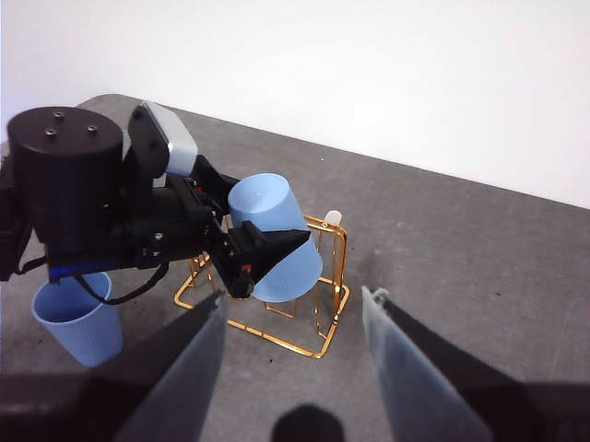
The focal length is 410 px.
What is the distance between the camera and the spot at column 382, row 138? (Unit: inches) Roughly 33.7 in from the viewpoint.
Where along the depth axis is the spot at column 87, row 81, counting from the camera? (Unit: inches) That's 42.0 in.
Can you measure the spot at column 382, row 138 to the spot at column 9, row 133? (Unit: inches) approx 28.1 in
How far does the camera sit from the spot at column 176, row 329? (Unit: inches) Its depth is about 3.9 in.
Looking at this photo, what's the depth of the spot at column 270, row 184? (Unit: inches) Roughly 13.1 in.
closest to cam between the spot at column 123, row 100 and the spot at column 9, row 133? Looks like the spot at column 9, row 133.
